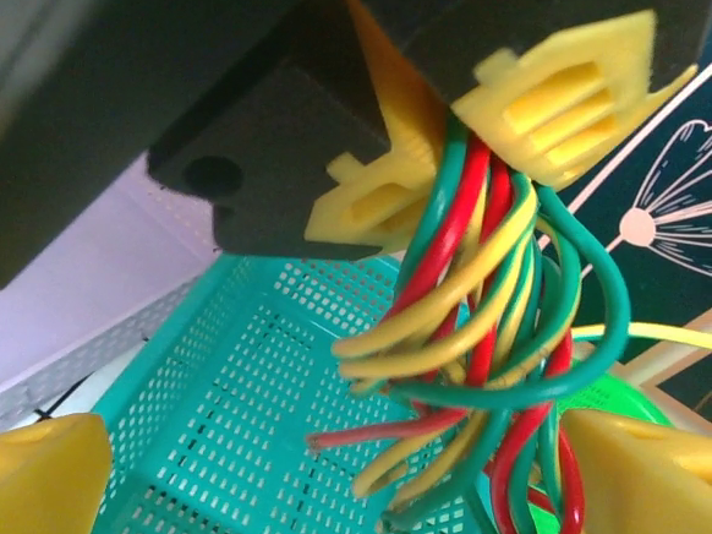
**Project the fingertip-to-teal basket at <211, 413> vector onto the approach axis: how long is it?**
0.237m along the approach axis.

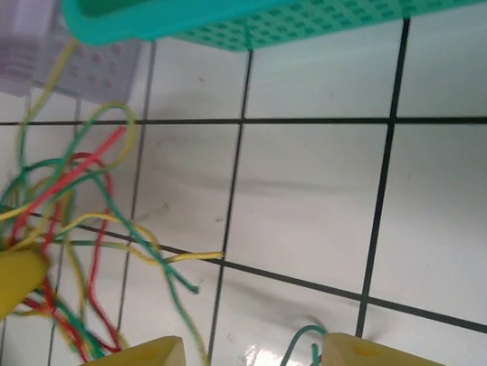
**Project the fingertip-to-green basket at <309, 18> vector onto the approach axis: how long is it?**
0.141m along the approach axis.

